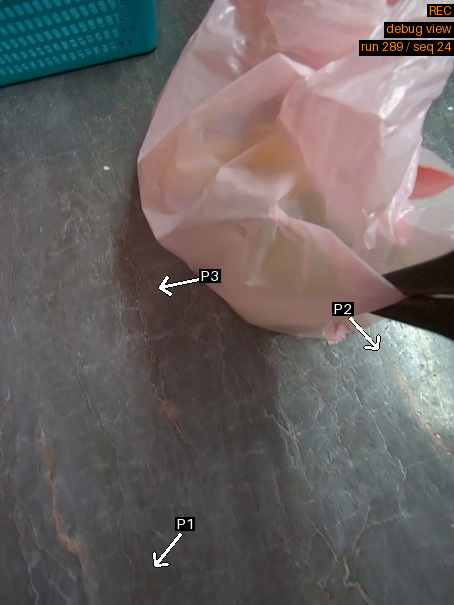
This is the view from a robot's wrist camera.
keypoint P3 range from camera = 24 cm.
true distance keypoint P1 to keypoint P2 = 22 cm.
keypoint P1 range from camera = 18 cm.
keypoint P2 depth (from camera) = 20 cm.
